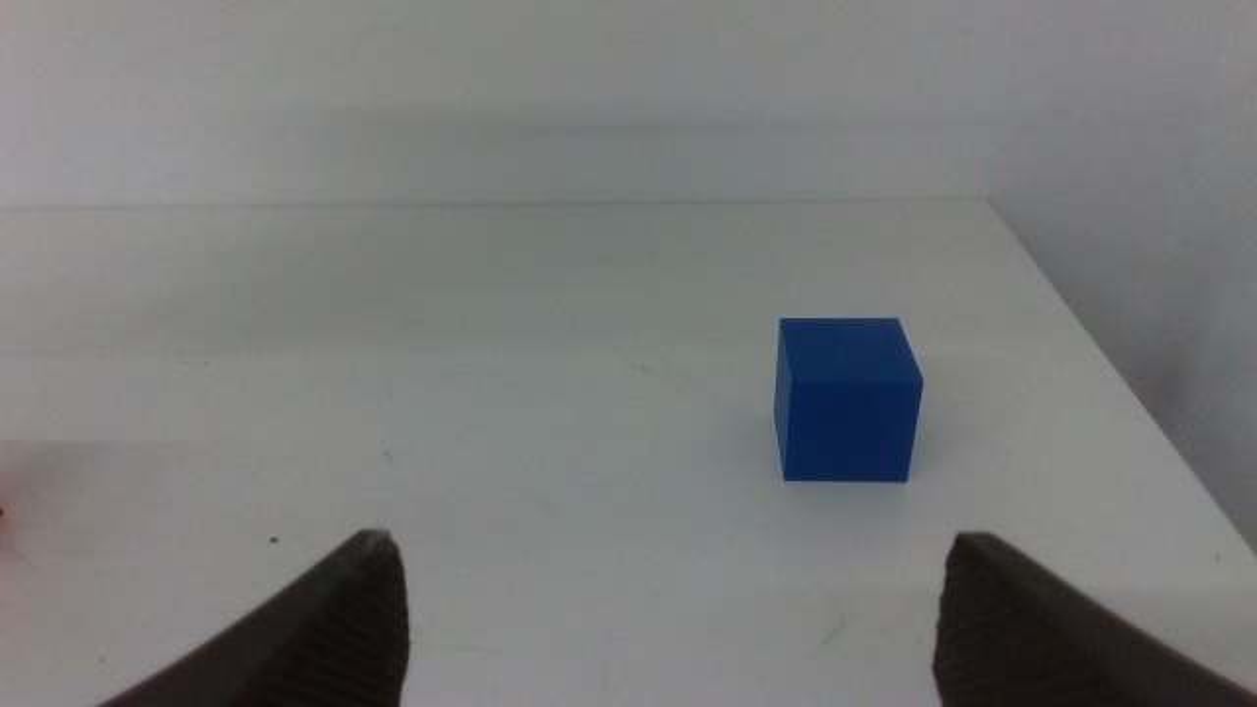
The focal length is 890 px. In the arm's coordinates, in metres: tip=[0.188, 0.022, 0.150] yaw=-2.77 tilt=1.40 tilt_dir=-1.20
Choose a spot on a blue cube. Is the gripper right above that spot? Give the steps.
Blue cube: pixel (849, 374)
Where the gripper would land: below the picture
Error right in the picture ≈ 0.080 m
Error up in the picture ≈ 0.213 m
Picture right, in the arm's axes = (cos(yaw), sin(yaw)) = (cos(-2.77), sin(-2.77)) = (-0.932, -0.363)
Picture up, in the arm's axes = (-sin(yaw), cos(yaw)) = (0.363, -0.932)
Move = error right * picture right + error up * picture up = 0.080 * (-0.932, -0.363) + 0.213 * (0.363, -0.932) = (0.003, -0.228) m
Goal = tip + move = (0.188, 0.022) + (0.003, -0.228) = (0.191, -0.206) m
Distance to move = sqrt(0.003^2 + (-0.228)^2) = 0.228 m
Lined up (within 0.02 m)? 0.228 >= 0.02, so no
